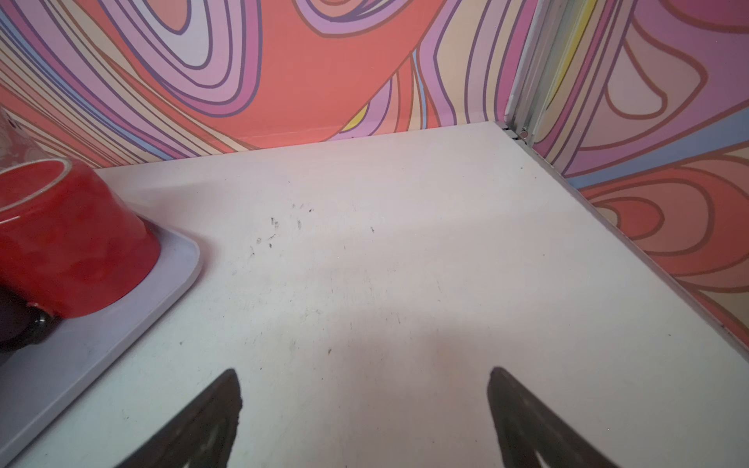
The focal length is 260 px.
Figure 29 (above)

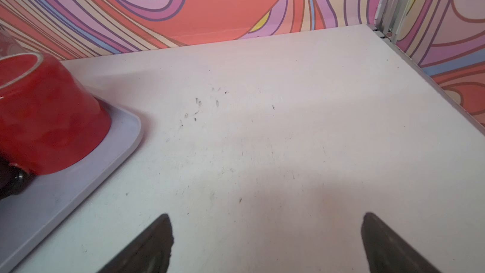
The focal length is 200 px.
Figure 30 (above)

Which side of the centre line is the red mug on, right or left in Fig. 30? left
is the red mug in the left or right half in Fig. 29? left
